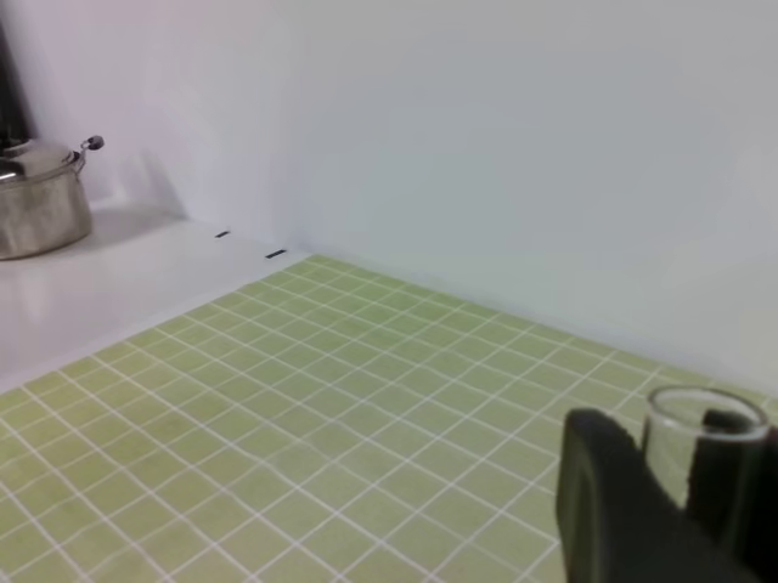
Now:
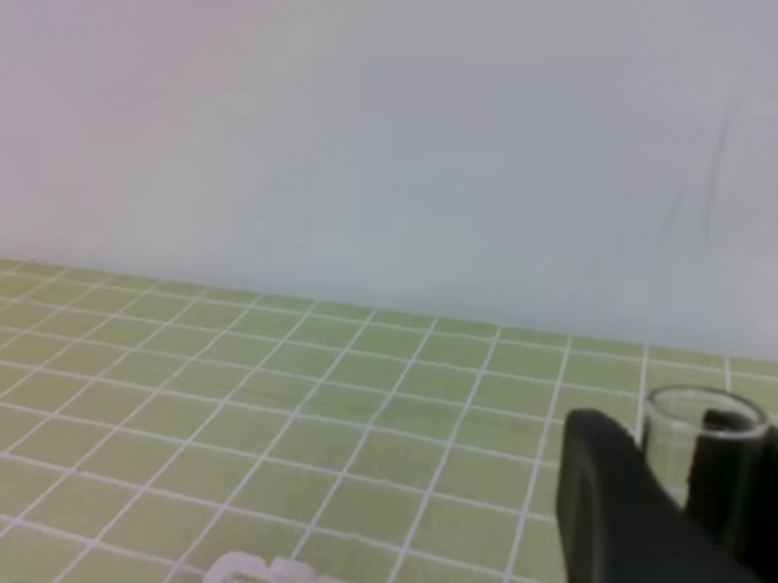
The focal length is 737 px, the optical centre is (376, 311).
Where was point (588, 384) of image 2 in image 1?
out of view
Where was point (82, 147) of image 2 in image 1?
[533, 227]
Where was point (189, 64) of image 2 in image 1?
[640, 180]
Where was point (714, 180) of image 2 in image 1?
out of view
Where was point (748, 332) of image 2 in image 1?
out of view
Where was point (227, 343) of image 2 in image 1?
[637, 404]
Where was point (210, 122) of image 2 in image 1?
[648, 224]
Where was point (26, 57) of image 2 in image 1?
[505, 158]
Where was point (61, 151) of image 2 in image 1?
[515, 227]
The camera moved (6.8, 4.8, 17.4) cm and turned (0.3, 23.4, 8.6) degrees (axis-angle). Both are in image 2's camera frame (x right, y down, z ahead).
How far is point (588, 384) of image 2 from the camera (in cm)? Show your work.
Same point in image 1: out of view, so can't triangulate
Estimated depth ≈ 46.1 cm
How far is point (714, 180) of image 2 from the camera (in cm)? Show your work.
Same point in image 1: out of view, so can't triangulate
Estimated depth ≈ 44.8 cm
